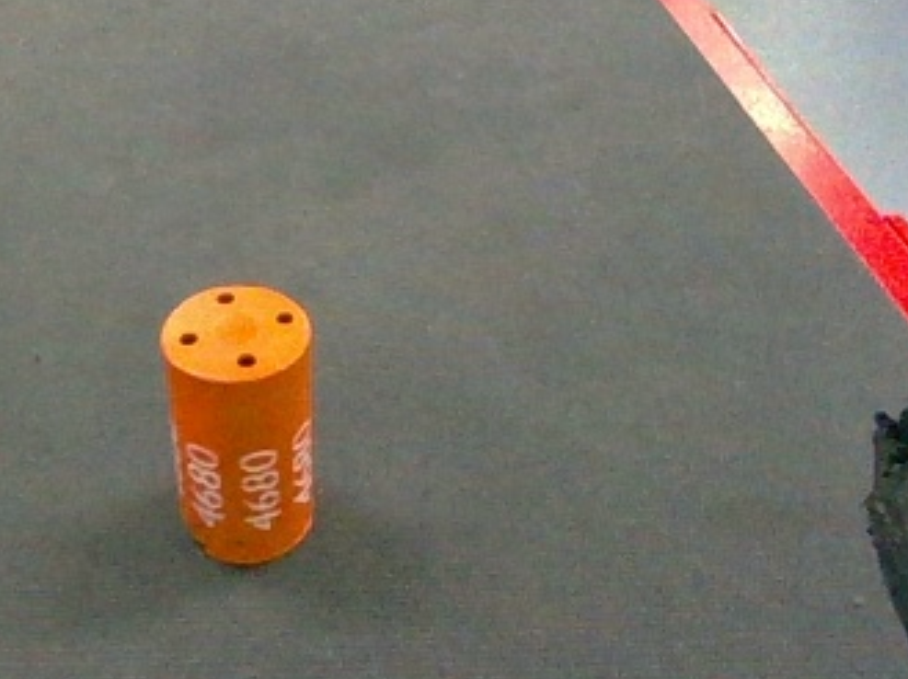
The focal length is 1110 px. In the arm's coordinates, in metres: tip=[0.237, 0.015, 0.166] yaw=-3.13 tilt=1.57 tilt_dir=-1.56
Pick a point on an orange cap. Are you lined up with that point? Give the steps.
Orange cap: pixel (235, 423)
Spot straight below the gripper: below the picture
Gap right in the picture ~ -0.031 m
Gap up in the picture ~ 0.169 m
Picture right, in the arm's axes = (cos(yaw), sin(yaw)) = (cos(-3.13), sin(-3.13)) = (-1.000, -0.012)
Picture up, in the arm's axes = (-sin(yaw), cos(yaw)) = (0.012, -1.000)
Move = gap right * picture right + gap up * picture up = -0.031 * (-1.000, -0.012) + 0.169 * (0.012, -1.000) = (0.033, -0.169) m
New position = tip + move = (0.237, 0.015) + (0.033, -0.169) = (0.270, -0.154) m
Length of the move = sqrt(0.033**2 + (-0.169)**2) = 0.172 m
Lined up (within 0.02 m)? 0.172 >= 0.02, so no
